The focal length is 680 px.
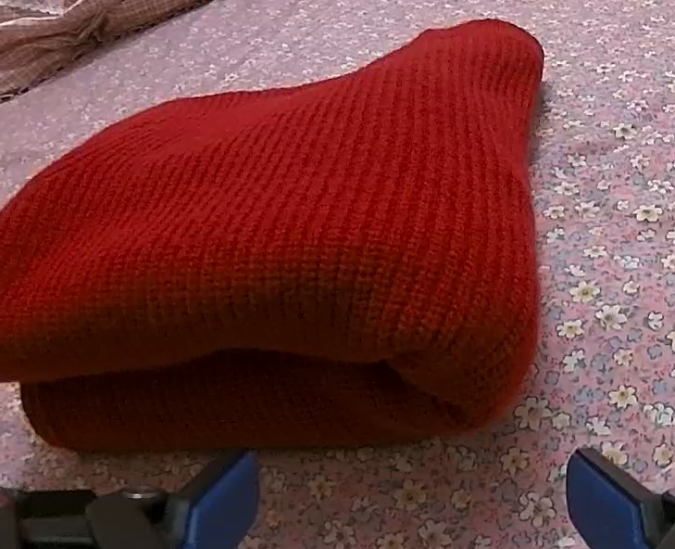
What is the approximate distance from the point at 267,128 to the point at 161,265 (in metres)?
0.077

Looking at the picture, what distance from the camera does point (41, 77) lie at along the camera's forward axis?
776 millimetres

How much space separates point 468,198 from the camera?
0.205 meters

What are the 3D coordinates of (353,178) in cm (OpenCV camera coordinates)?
(0.5, -2.9, 20.8)

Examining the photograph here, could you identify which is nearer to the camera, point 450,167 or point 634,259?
point 450,167

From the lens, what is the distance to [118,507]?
0.086 meters

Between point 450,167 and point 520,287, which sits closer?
point 520,287

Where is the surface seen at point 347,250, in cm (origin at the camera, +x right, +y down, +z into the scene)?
(0.3, -0.6, 18.3)

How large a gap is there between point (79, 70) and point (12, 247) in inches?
23.29

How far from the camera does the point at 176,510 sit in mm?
93

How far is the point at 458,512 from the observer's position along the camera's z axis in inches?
8.56

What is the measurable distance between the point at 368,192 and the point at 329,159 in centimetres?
2.4

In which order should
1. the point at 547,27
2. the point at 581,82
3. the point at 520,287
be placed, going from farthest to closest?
the point at 547,27, the point at 581,82, the point at 520,287

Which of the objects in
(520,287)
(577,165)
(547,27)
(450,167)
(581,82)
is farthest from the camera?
(547,27)

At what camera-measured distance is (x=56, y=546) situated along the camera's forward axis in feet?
0.267

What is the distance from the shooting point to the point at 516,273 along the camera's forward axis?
0.628 feet

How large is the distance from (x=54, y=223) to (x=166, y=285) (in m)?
0.069

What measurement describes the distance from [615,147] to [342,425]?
0.195 m

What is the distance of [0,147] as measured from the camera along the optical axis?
653 millimetres

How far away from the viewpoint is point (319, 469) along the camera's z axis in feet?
0.809

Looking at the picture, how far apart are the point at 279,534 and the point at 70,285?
111 millimetres

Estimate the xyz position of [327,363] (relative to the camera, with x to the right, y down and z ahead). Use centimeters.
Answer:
(-0.3, 2.7, 21.1)

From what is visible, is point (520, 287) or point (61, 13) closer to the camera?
point (520, 287)
